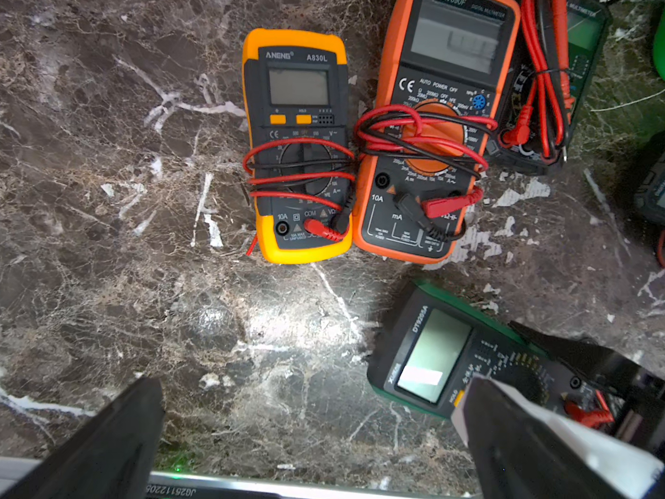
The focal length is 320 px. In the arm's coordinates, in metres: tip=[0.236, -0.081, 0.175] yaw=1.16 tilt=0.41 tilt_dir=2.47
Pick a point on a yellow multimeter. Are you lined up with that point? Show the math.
Yellow multimeter: pixel (296, 145)
Going straight down, the gripper lands at: (289, 264)
Offset right in the image: about 0.002 m
Offset up in the image: about 0.083 m
Image right, in the arm's axes = (cos(yaw), sin(yaw)) = (cos(1.16), sin(1.16)) = (0.399, 0.917)
Image up, in the arm's axes = (-sin(yaw), cos(yaw)) = (-0.917, 0.399)
Move = offset right * image right + offset up * image up = 0.002 * (0.399, 0.917) + 0.083 * (-0.917, 0.399) = (-0.075, 0.035) m
Target = tip + move = (0.236, -0.081) + (-0.075, 0.035) = (0.161, -0.046) m
Length of the move = sqrt((-0.075)^2 + 0.035^2) = 0.083 m
Lined up (within 0.02 m)? 0.083 >= 0.02, so no
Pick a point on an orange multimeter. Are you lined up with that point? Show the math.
Orange multimeter: pixel (435, 116)
Going straight down, the gripper lands at: (289, 264)
Offset right in the image: about 0.089 m
Offset up in the image: about 0.100 m
Image right, in the arm's axes = (cos(yaw), sin(yaw)) = (cos(1.16), sin(1.16)) = (0.399, 0.917)
Image up, in the arm's axes = (-sin(yaw), cos(yaw)) = (-0.917, 0.399)
Move = offset right * image right + offset up * image up = 0.089 * (0.399, 0.917) + 0.100 * (-0.917, 0.399) = (-0.056, 0.122) m
Target = tip + move = (0.236, -0.081) + (-0.056, 0.122) = (0.180, 0.041) m
Length of the move = sqrt((-0.056)^2 + 0.122^2) = 0.134 m
Lined up (within 0.02 m)? 0.134 >= 0.02, so no
